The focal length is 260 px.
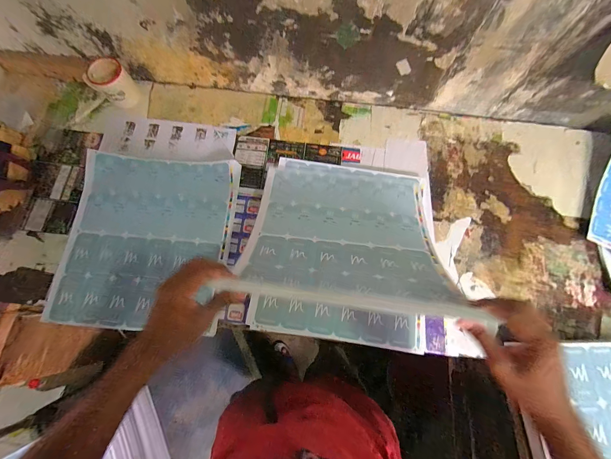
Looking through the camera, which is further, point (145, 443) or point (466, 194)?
point (145, 443)

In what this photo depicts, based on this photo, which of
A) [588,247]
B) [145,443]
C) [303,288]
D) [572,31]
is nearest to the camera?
[303,288]

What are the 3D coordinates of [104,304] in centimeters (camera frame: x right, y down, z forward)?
(-43.4, 16.1, 57.1)

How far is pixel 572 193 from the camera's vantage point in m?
0.659

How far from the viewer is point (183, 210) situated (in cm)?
61.9

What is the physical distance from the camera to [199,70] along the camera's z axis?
0.692 meters

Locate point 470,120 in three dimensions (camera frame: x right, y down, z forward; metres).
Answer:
(0.455, -0.299, 0.726)

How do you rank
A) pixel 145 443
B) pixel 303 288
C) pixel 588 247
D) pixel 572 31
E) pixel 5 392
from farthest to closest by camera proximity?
1. pixel 5 392
2. pixel 145 443
3. pixel 588 247
4. pixel 572 31
5. pixel 303 288

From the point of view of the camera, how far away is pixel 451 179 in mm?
665

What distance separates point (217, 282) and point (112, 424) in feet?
0.662

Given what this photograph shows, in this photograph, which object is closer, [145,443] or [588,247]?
[588,247]

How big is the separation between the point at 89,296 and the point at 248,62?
2.137ft

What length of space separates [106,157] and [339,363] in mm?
931

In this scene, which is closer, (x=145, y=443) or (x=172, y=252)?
(x=172, y=252)

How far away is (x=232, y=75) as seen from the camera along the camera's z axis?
2.280ft

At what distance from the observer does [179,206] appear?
24.57 inches

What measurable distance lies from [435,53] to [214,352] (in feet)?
4.208

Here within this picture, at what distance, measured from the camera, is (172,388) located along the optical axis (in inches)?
42.27

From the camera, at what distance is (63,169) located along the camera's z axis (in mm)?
663

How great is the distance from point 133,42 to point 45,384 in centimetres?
130.2

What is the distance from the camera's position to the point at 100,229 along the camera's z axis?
60.9 cm

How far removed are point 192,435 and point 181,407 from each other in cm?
11.8

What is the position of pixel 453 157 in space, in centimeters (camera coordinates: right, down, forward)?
(38.4, -18.7, 68.4)
